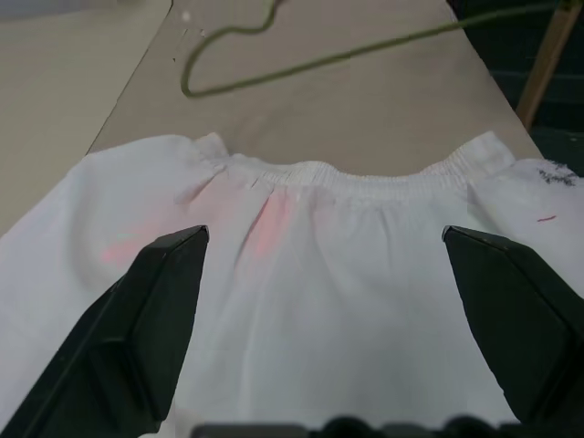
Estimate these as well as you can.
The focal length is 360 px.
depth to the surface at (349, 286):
20 cm
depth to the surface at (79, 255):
22 cm
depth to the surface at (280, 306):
20 cm
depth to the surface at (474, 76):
32 cm
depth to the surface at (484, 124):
28 cm
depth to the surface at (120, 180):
27 cm
